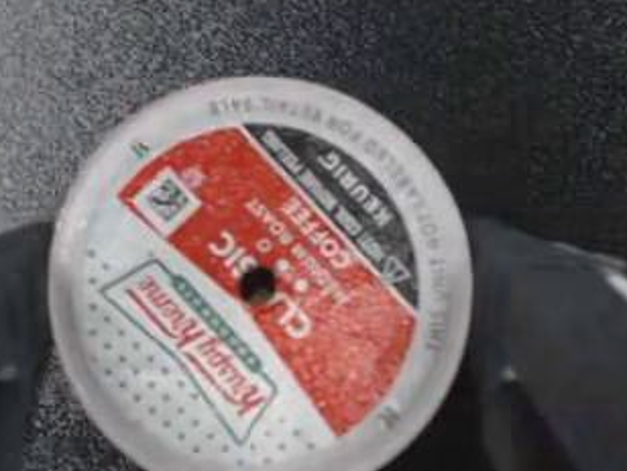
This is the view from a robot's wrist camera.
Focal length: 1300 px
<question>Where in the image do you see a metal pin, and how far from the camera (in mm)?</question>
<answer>This photo doesn't show any metal pin.</answer>
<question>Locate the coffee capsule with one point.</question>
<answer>column 259, row 288</answer>
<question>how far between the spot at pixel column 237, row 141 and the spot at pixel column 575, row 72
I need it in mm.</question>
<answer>70 mm</answer>
